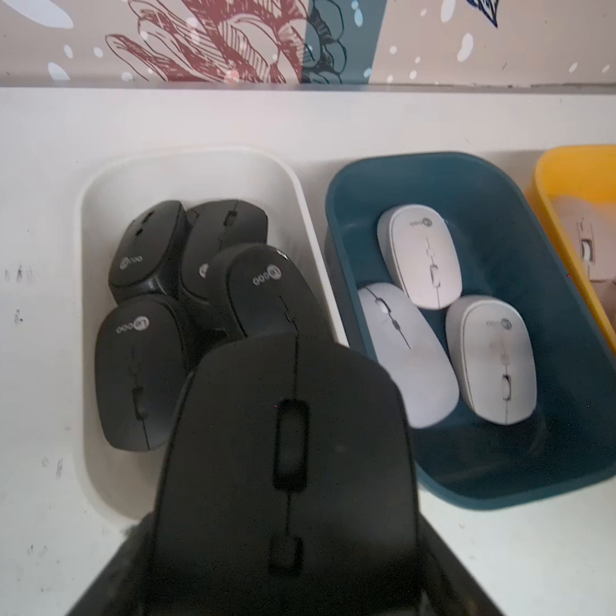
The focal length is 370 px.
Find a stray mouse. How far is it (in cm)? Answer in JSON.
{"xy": [486, 335], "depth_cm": 28.0}
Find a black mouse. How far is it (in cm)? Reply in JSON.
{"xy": [145, 267], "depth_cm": 26.5}
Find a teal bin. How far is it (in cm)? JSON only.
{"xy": [483, 465], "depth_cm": 27.0}
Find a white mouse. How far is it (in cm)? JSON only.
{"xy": [410, 353], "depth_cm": 27.4}
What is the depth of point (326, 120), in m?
0.408
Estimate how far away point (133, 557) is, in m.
0.076
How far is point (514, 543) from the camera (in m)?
0.255
